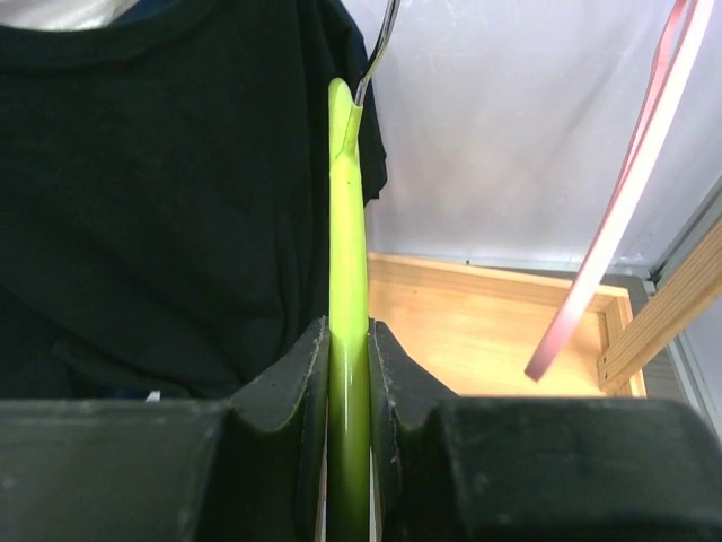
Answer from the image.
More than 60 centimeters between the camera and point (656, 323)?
nope
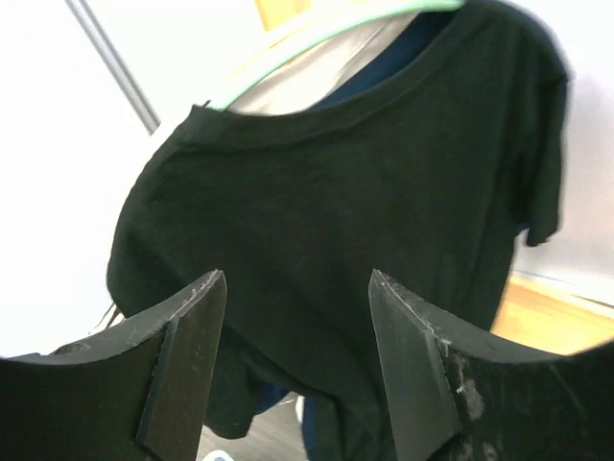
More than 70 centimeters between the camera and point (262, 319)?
nope
